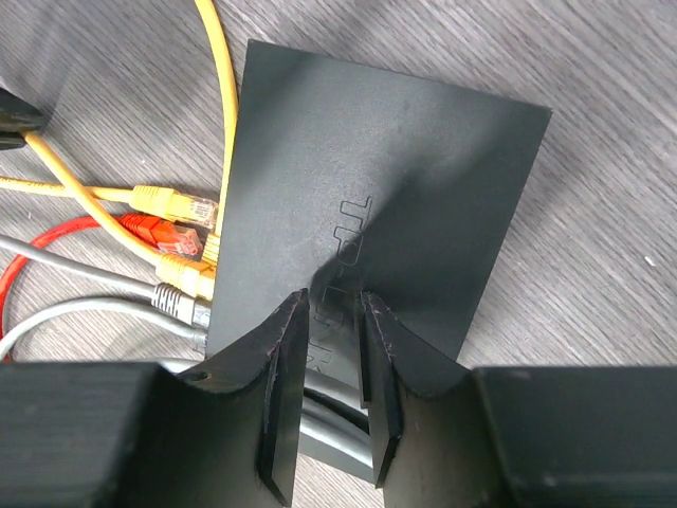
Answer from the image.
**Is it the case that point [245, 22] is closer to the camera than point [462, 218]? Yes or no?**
no

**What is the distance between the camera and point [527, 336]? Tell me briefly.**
Roughly 6.4 inches.

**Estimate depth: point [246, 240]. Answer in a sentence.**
It's roughly 6.2 inches from the lens.

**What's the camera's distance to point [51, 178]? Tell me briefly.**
8.4 inches or so.

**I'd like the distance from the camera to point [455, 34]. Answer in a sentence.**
It's roughly 5.6 inches from the lens.

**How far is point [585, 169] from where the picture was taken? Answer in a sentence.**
Its depth is about 5.6 inches.

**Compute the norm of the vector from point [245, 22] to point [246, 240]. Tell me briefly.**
Just about 3.4 inches.

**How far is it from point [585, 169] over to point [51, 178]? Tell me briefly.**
Roughly 9.7 inches.

